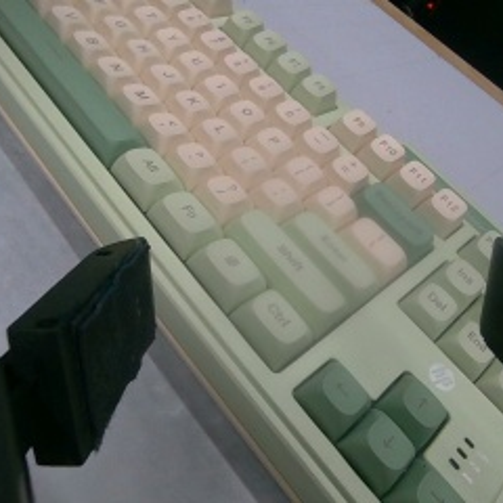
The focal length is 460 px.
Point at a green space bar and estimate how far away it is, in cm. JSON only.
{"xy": [112, 137], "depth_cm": 16.3}
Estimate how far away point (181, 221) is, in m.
0.151
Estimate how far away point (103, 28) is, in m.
0.204
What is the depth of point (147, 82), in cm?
19.4
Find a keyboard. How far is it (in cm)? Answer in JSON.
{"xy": [206, 151], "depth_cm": 17.6}
